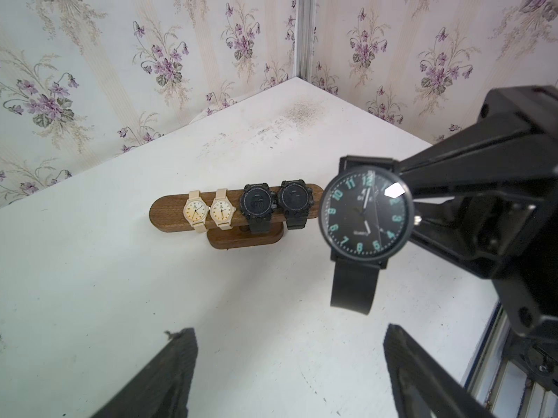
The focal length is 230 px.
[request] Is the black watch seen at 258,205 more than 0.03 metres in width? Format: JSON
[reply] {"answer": true}
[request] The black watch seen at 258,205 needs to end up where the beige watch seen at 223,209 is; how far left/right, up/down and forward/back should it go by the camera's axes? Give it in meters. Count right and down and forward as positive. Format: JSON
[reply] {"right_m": -0.049, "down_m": 0.006, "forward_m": 0.000}
